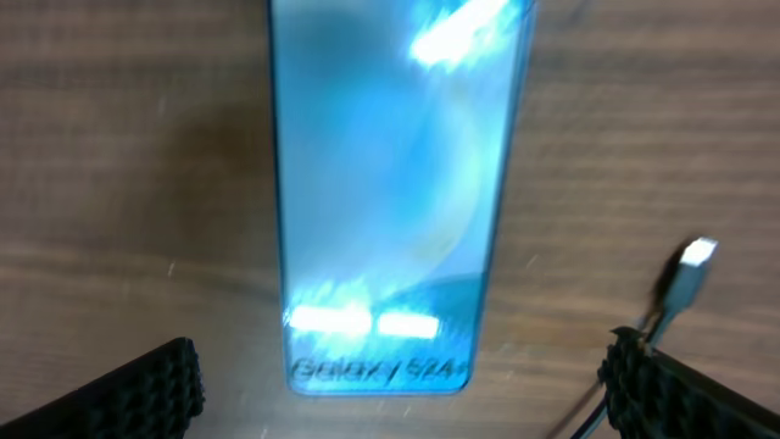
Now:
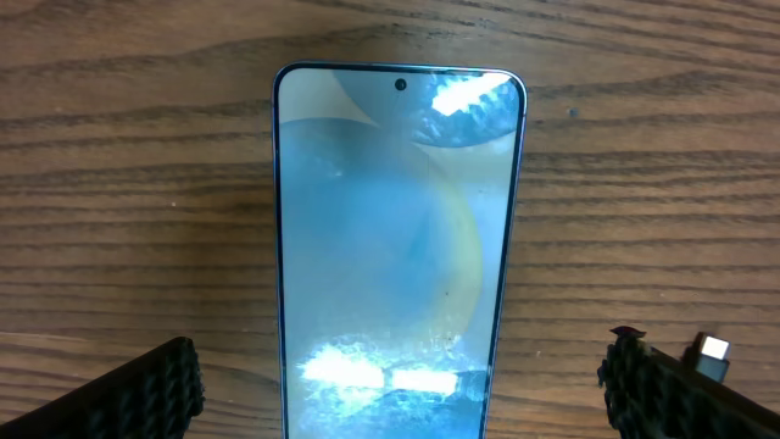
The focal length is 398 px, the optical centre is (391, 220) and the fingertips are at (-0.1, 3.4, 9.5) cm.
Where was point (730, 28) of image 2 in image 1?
out of view
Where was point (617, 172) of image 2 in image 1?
[620, 73]
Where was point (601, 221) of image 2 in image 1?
[600, 125]
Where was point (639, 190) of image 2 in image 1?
[640, 94]
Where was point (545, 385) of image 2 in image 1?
[537, 292]
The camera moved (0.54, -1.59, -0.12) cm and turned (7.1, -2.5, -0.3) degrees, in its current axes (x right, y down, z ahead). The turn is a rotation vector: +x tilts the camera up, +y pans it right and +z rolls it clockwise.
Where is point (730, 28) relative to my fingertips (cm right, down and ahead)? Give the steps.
Match in image 1: out of view, so can't triangulate
Estimated depth ≈ 12.2 cm
Right of the camera ≈ 10.6 cm
Down from the camera ≈ -6.0 cm
From the fingertips = (right, down, depth) - fingertips = (10.6, -6.0, 12.2) - (-0.1, 3.4, 9.5) = (10.7, -9.4, 2.7) cm
Between the fingers? no
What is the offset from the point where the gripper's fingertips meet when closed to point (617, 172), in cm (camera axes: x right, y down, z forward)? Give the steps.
Match in image 1: (620, 73)
Lens distortion: small
Corrected for the turn = (620, 73) rotated by (-7.1, 2.5, 0.3) degrees = (635, 125)
Disparity in y = 125 - 172 = -47 px
Pixels from centre = 125 - 220 = -95 px
Depth = (focal length · move down - pixels from centre · move ahead) / disparity = (398 · (-1.59) - (-95) · (-0.12)) / (-47) = (-632.82 - 11.4) / (-47) = -644.22 / (-47) = 13.7 cm
Right of the camera = (x - centre x) · depth / focal length = (617 - 391) · 13.7 / 398 = 7.8 cm
Down from the camera = (y - centre y) · depth / focal length = (172 - 220) · 13.7 / 398 = -1.7 cm
From the fingertips = (right, down, depth) - fingertips = (7.8, -1.7, 13.7) - (-0.1, 3.4, 9.5) = (7.9, -5.1, 4.2) cm
Between the fingers? no
